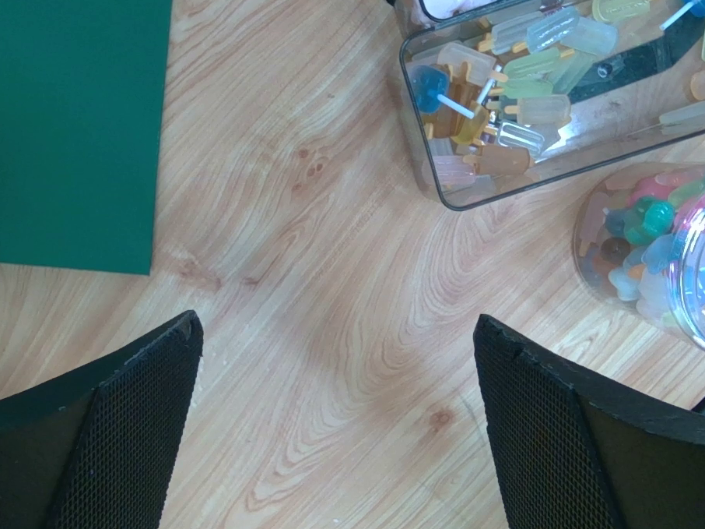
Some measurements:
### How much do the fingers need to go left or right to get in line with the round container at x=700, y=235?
Looks like 14.1 centimeters to the right.

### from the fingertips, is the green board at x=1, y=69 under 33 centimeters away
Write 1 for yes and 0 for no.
1

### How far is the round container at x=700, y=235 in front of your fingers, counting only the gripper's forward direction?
That'd be 5.3 centimeters.

